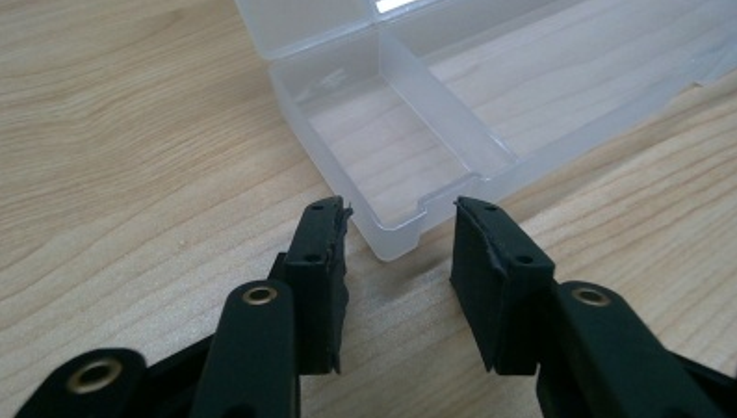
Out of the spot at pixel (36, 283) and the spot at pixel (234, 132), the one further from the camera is the spot at pixel (234, 132).
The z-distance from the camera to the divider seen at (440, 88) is 136mm.
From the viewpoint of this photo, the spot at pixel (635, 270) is 111mm away.
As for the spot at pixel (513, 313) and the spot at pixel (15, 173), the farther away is the spot at pixel (15, 173).
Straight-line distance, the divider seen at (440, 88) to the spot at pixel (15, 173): 143mm.
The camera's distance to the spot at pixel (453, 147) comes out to 133mm.
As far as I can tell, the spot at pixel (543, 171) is 127mm from the camera.
